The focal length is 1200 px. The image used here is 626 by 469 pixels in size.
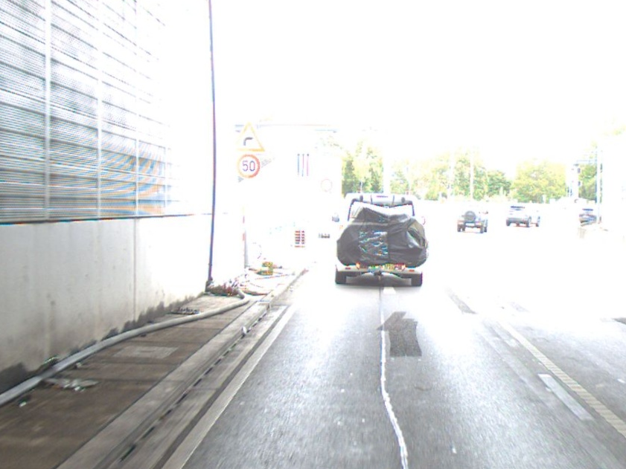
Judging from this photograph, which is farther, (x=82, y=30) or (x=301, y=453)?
(x=82, y=30)

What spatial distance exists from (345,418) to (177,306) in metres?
8.92

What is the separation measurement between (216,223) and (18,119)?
11.3 meters

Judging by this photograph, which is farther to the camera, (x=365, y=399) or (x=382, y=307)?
(x=382, y=307)

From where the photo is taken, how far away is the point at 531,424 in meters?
8.79

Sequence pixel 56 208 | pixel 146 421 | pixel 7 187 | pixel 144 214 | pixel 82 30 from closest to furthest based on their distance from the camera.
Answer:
pixel 146 421
pixel 7 187
pixel 56 208
pixel 82 30
pixel 144 214

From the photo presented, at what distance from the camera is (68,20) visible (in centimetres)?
1170

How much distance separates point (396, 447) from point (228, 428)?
1.30 metres

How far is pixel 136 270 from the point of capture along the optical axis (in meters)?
14.9

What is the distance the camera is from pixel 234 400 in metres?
9.96

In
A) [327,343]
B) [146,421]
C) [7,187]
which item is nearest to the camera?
[146,421]

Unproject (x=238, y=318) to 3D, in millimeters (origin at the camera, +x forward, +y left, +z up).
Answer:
(16496, 991, -1087)

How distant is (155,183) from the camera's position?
631 inches

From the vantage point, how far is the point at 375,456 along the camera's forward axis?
25.4ft

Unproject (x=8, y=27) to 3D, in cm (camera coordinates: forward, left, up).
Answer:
(987, 241, 158)

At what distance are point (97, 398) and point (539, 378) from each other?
13.3ft

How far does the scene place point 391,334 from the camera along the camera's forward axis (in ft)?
50.0

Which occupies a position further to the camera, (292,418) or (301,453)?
(292,418)

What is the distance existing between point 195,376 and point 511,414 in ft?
10.3

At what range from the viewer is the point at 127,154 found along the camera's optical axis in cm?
1438

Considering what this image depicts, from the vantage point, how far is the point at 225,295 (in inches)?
809

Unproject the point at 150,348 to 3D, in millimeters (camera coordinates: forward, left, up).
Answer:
(13122, 1711, -1157)

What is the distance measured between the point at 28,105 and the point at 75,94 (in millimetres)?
1549
